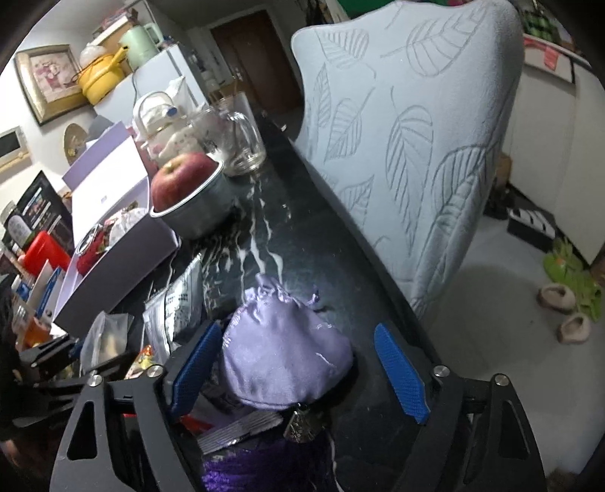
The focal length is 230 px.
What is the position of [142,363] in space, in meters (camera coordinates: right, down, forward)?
(-0.102, 0.069, 0.117)

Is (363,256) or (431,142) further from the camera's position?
(431,142)

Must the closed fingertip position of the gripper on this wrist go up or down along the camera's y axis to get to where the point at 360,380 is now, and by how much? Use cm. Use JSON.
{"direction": "down", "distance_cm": 2.7}

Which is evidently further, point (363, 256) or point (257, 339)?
point (363, 256)

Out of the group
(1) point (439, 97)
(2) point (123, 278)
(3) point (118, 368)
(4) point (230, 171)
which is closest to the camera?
(3) point (118, 368)

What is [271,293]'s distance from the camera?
0.122 metres

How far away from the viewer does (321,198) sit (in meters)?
0.214

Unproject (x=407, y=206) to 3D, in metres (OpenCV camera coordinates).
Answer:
(0.128, -0.061, 0.246)

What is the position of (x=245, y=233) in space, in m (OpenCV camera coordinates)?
(-0.050, -0.024, 0.217)

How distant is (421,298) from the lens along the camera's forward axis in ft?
0.848

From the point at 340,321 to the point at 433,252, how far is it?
16.3cm

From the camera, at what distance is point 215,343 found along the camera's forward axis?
102 mm

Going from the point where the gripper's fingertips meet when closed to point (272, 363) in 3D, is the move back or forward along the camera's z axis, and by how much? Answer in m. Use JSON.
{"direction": "back", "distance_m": 0.041}

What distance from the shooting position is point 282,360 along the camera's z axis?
0.289ft

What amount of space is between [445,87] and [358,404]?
25.9cm

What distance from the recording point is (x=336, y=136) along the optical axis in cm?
34.9

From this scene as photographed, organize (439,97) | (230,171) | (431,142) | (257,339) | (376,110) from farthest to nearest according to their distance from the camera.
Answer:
(230,171)
(376,110)
(431,142)
(439,97)
(257,339)

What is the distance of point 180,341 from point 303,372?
0.067 metres

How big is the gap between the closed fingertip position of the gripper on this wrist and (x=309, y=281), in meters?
0.037

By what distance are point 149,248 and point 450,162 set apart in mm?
326

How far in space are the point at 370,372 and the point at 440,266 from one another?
0.586 feet

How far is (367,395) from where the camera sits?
100 mm

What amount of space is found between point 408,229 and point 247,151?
0.752 feet

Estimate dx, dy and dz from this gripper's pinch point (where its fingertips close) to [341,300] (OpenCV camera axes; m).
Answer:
(0.026, -0.011, 0.012)

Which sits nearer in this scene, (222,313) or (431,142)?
(222,313)

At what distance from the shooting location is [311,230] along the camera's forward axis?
0.626 ft

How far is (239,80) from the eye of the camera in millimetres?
2720
